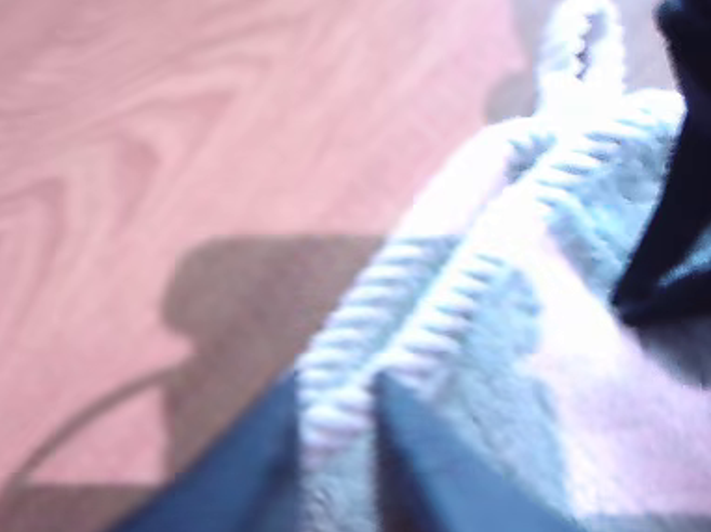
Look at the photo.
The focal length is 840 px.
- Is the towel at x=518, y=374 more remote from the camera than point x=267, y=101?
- no
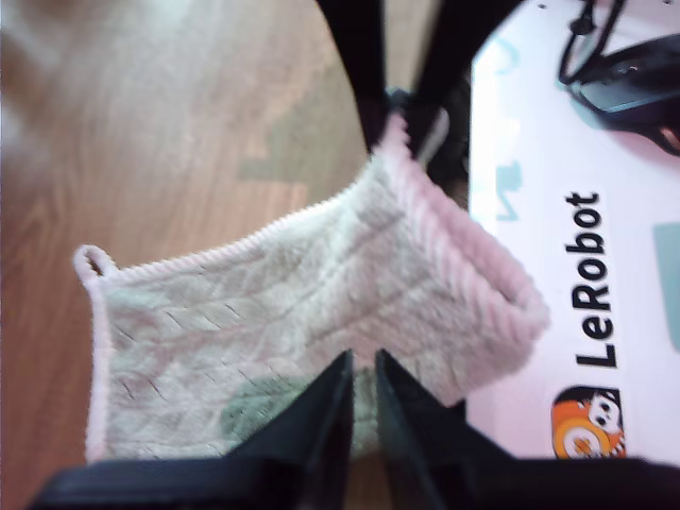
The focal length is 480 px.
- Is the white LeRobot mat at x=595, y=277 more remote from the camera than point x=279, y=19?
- no
